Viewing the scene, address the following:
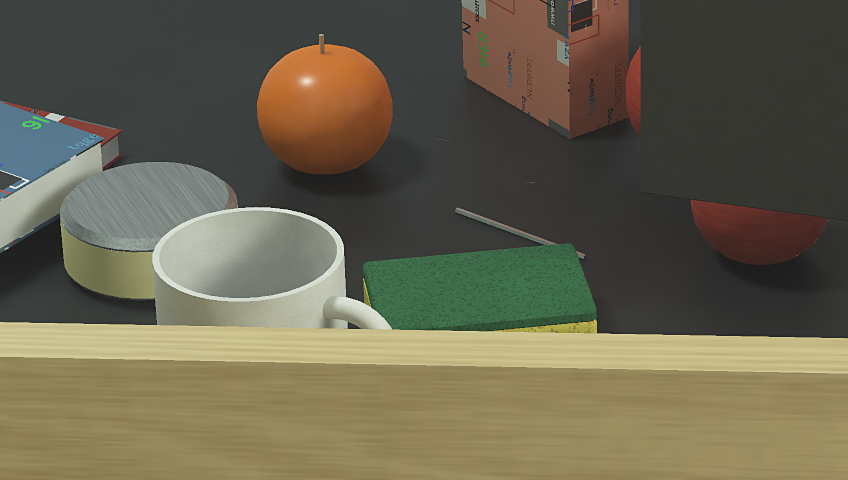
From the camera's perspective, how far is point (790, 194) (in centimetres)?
158.7

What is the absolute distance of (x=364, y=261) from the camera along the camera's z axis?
1.730 meters

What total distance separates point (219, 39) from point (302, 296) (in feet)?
1.395

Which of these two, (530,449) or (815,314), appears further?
(815,314)

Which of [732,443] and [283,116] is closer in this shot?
[732,443]

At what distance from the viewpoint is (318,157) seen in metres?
1.780

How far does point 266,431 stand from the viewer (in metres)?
1.068

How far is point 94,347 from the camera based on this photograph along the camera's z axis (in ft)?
3.498

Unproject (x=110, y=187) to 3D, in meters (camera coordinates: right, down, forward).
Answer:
(-0.151, -0.025, 1.730)

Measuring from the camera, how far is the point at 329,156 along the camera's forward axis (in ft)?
5.838

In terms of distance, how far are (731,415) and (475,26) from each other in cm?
84.2

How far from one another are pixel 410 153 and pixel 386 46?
12.5 centimetres

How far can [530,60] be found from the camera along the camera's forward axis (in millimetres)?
1841

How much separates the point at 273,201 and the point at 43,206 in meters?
0.119

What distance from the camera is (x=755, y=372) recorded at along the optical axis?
1.043m

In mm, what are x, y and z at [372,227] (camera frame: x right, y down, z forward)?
(-25, -6, 1760)

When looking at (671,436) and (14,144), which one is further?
(14,144)
